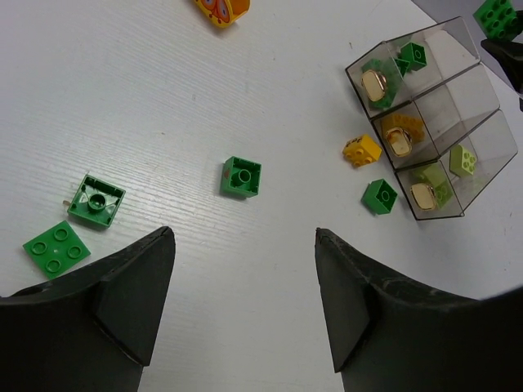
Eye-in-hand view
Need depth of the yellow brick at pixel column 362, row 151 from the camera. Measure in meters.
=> approximately 0.385 meters
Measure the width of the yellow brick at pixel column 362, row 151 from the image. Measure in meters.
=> approximately 0.036 meters
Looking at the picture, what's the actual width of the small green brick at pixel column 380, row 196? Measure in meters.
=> approximately 0.040 meters
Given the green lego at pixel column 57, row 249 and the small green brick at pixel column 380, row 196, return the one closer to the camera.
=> the green lego
